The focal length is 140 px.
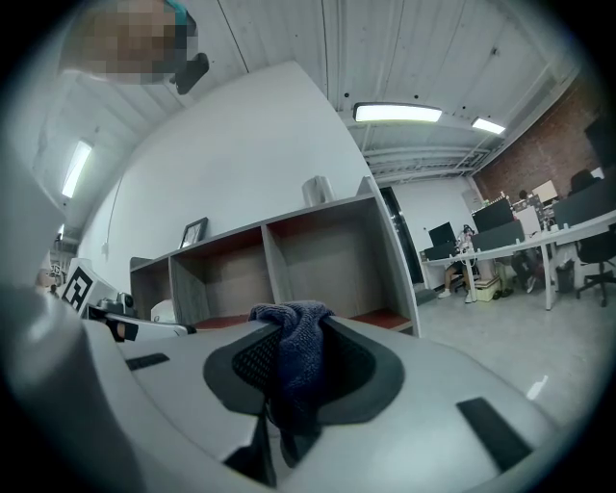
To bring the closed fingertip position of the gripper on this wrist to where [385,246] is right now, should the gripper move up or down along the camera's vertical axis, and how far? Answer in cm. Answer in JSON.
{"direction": "up", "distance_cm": 4.7}

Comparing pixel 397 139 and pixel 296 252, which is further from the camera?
pixel 397 139

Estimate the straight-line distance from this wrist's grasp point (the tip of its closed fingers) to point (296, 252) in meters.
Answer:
0.318

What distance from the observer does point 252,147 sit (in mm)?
519

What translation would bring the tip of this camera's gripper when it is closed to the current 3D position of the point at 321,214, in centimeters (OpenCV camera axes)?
(3.9, -12.2, 22.3)

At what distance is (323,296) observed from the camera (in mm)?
392

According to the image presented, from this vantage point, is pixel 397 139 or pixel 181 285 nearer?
pixel 181 285

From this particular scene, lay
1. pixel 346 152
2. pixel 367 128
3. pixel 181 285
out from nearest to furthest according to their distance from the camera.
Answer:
pixel 181 285
pixel 346 152
pixel 367 128

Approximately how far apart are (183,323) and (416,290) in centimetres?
404.3

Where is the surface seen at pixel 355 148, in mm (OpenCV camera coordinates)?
(176, -354, 469)

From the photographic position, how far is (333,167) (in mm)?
461

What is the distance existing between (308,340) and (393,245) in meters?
0.260

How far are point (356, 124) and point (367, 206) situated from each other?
2000mm

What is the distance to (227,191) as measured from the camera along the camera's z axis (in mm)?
493

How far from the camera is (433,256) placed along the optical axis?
2517 millimetres

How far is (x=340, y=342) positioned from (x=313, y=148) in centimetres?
58.3

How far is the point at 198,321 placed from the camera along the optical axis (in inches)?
13.95

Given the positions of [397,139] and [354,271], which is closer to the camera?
[354,271]

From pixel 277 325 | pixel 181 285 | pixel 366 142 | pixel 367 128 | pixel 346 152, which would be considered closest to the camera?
pixel 277 325

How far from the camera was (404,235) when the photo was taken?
10.496 ft

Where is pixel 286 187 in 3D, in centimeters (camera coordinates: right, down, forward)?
(-7.3, -19.1, 46.5)

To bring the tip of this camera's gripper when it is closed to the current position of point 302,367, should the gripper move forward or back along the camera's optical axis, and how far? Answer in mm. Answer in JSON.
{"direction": "back", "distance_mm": 24}

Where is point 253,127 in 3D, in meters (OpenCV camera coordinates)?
(-0.254, -0.544, 0.547)

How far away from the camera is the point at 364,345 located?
6.1cm

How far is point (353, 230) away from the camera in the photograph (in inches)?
16.31

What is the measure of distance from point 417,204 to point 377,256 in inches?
151.82

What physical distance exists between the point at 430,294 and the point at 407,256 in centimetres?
102.8
